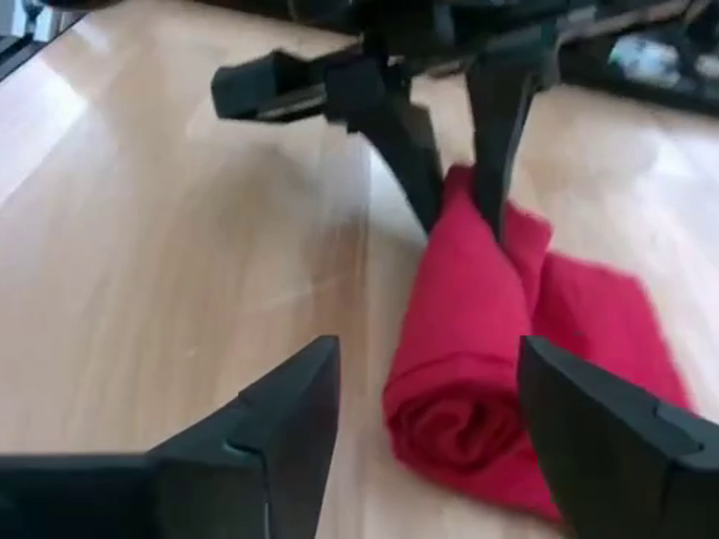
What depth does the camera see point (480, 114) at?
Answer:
~17 cm
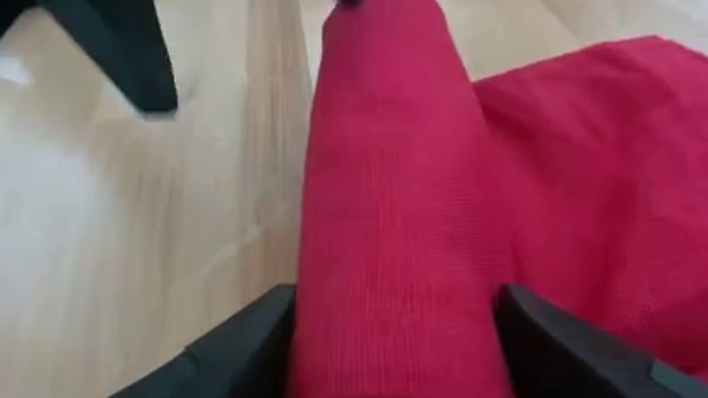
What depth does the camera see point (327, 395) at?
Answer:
~7 cm
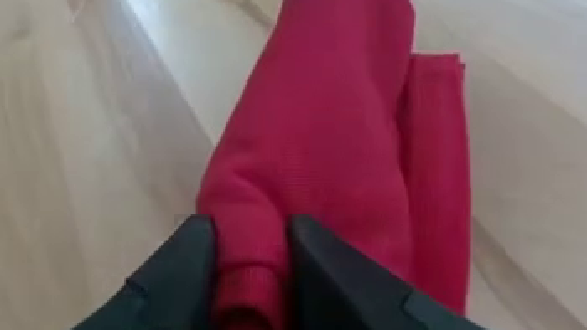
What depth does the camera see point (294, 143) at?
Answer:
~12 cm
